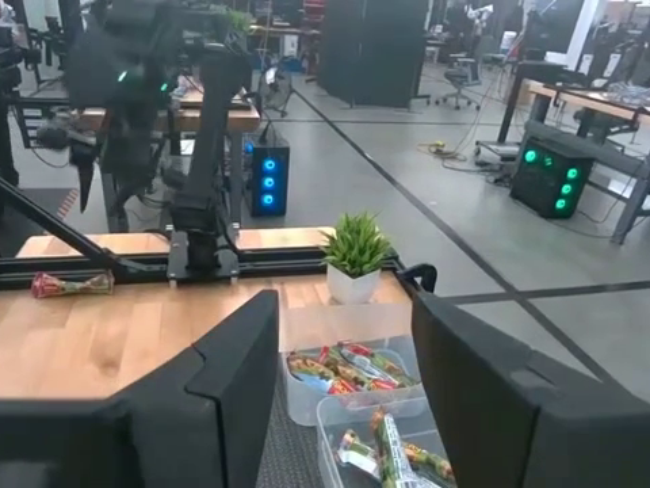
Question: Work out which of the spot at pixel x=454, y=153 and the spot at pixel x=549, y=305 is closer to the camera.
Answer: The spot at pixel x=549, y=305

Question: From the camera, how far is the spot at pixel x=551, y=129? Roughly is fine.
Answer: 3.5 m

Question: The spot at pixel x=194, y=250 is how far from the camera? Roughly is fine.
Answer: 0.8 m

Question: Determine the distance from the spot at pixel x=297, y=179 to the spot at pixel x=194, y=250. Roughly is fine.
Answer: 2.7 m

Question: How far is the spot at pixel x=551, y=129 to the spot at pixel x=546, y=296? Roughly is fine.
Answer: 1.7 m

